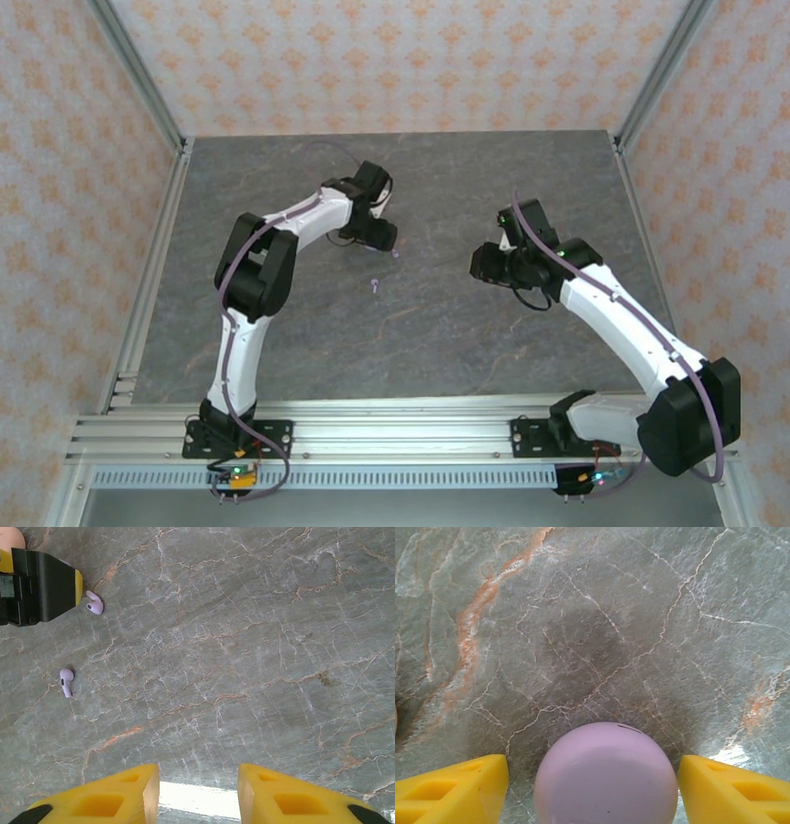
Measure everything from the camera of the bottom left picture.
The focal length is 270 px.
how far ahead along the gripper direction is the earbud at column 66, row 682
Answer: 19.5 centimeters or so.
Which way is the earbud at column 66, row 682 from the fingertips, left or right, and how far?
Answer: That's 14.5 centimeters to the left.
